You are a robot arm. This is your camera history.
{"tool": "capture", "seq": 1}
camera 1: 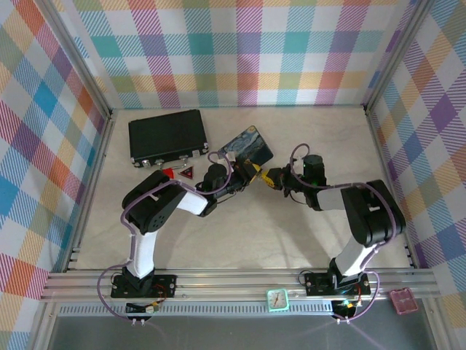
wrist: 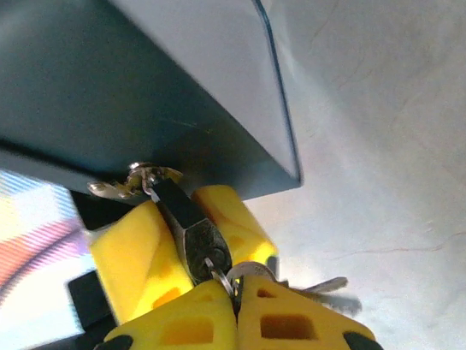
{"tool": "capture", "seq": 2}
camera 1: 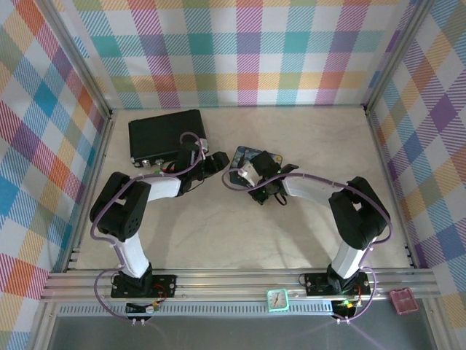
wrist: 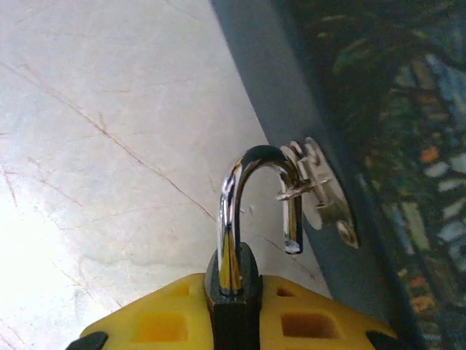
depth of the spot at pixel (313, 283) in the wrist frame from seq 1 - 32.0 centimetres
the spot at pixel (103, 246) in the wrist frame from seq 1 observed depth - 10.9 centimetres
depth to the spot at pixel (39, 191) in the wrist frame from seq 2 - 12.4 centimetres
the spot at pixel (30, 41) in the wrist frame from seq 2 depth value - 12.2 centimetres
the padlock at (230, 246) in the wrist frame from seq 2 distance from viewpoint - 7.4 centimetres
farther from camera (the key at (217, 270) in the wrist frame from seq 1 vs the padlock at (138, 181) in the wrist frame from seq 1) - the padlock
